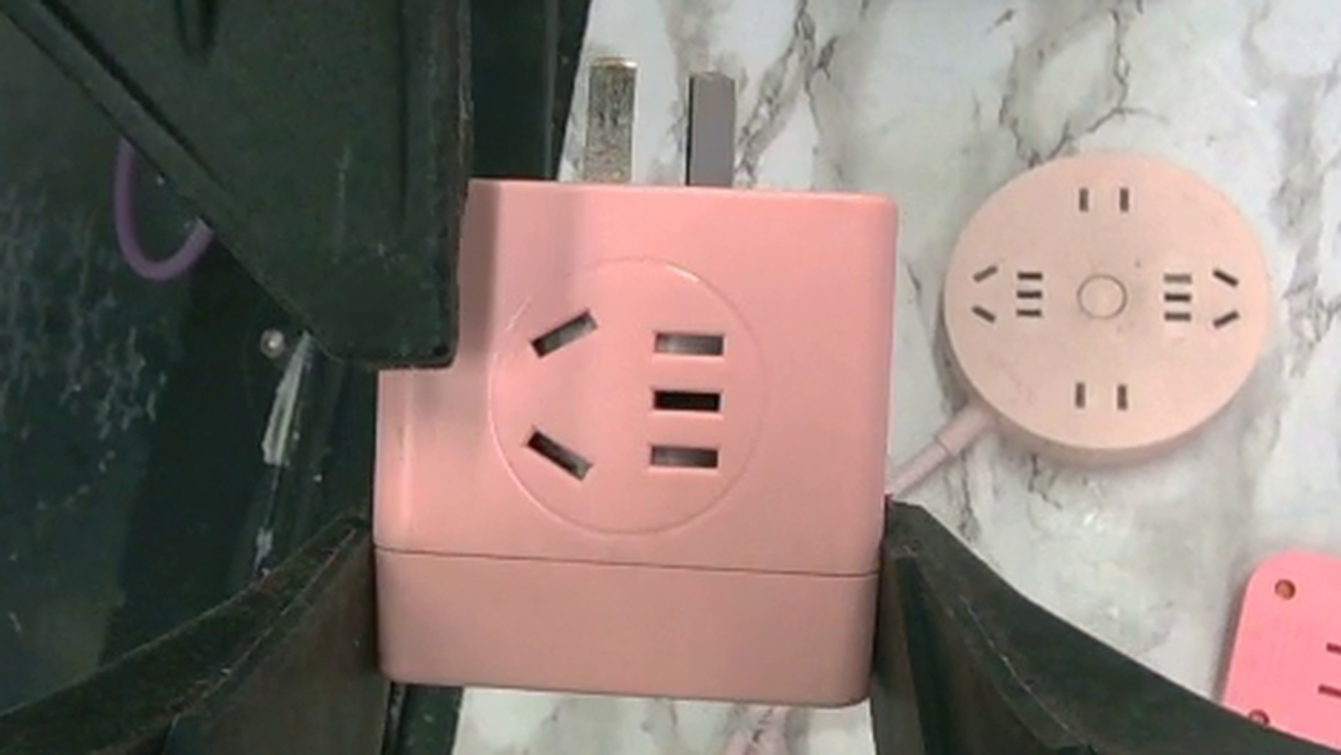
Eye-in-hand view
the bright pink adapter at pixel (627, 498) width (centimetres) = 5.7
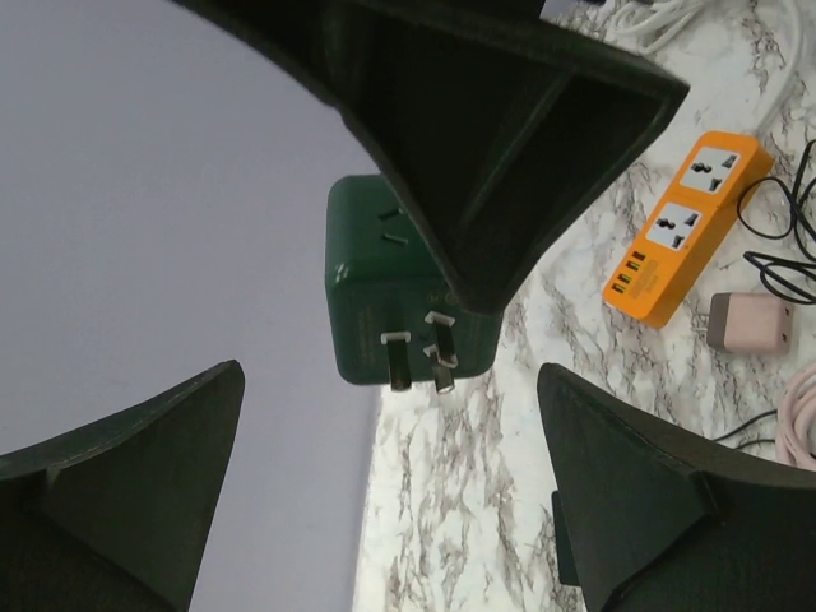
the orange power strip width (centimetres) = 5.6
